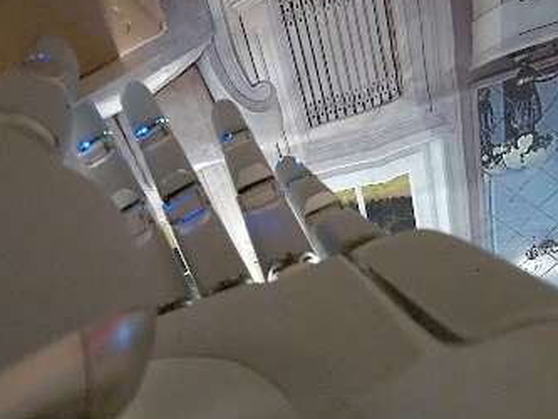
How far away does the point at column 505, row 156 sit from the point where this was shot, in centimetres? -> The depth is 69.1 cm.
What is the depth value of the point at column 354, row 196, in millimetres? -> Roughly 706 mm from the viewpoint.
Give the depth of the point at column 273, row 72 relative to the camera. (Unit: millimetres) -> Depth: 592 mm.
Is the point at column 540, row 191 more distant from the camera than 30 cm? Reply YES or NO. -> YES
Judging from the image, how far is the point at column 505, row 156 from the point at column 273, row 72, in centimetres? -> Just about 37.8 cm.
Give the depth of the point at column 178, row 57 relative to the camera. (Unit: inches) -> 22.1 in or so.
